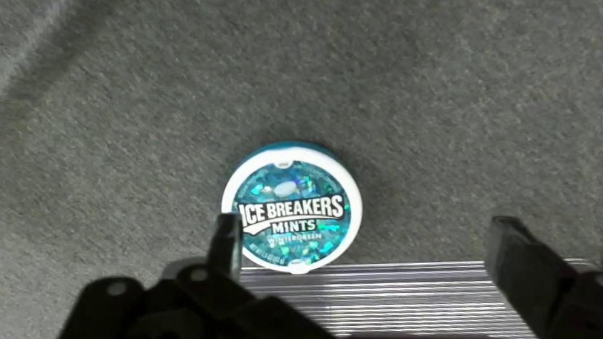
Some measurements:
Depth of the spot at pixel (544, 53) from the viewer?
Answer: Measured from the camera, the spot at pixel (544, 53) is 0.241 m away.
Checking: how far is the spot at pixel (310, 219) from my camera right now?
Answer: The spot at pixel (310, 219) has a depth from the camera of 0.259 m.
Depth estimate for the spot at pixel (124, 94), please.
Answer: The spot at pixel (124, 94) appears at a camera distance of 0.245 m.
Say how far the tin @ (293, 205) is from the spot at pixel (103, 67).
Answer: Going straight from the tin @ (293, 205) to the spot at pixel (103, 67) covers 0.125 m.
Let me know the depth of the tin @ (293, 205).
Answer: The tin @ (293, 205) is at a depth of 0.256 m.
